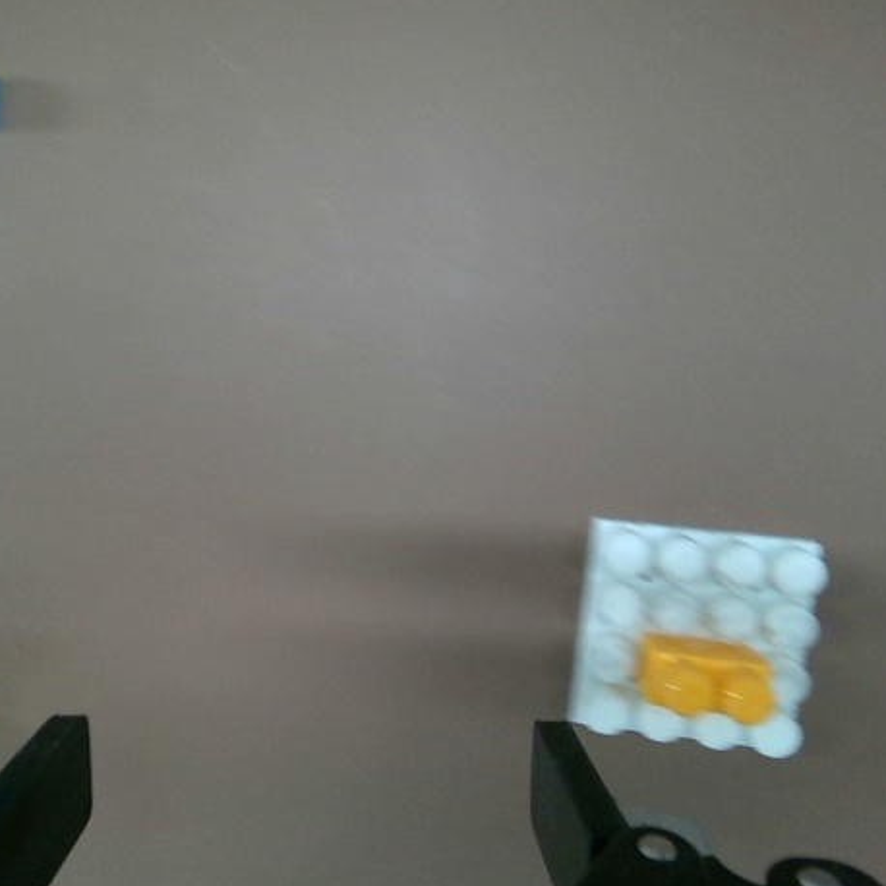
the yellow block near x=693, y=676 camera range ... 15.7in
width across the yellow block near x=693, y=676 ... 1.6in
